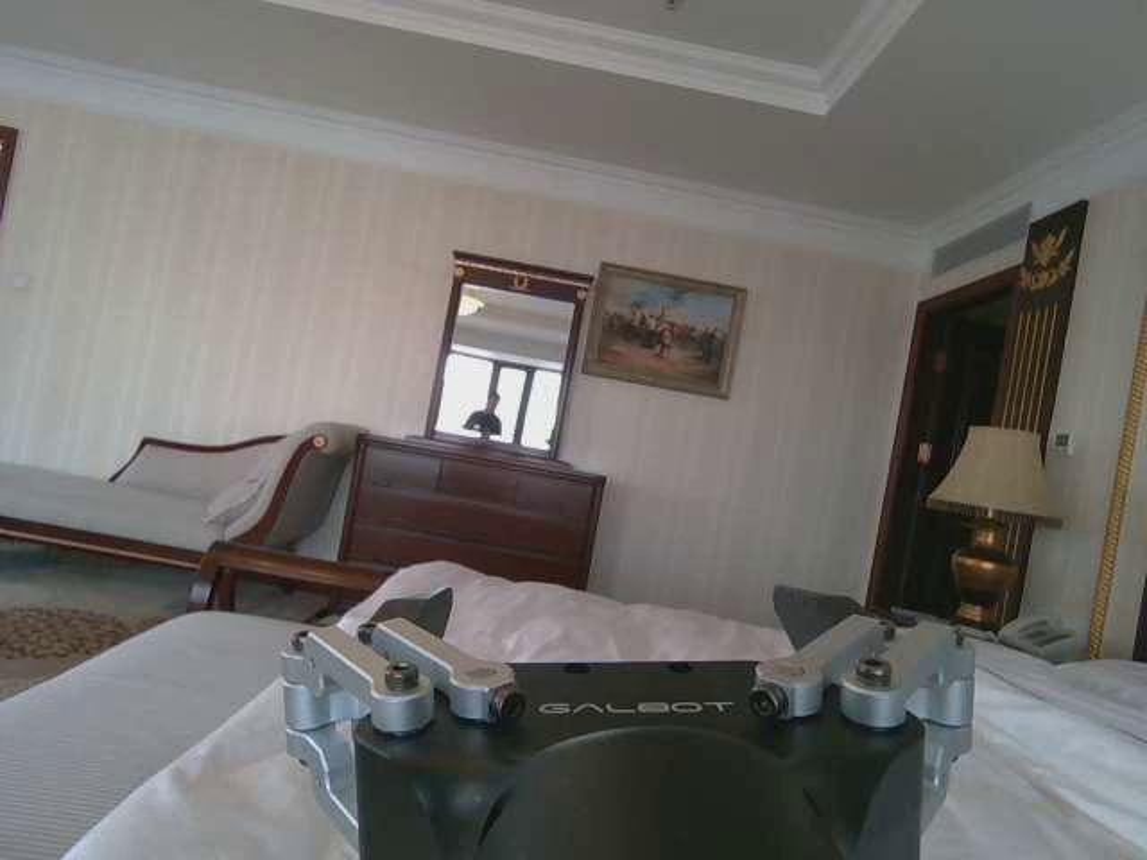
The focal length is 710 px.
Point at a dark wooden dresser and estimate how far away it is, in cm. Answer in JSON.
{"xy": [515, 518], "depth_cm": 313.6}
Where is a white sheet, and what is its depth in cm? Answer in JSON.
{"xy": [1049, 783], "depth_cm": 101.8}
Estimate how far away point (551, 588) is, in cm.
164.4
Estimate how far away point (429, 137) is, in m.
3.529
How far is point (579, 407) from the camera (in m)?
3.607
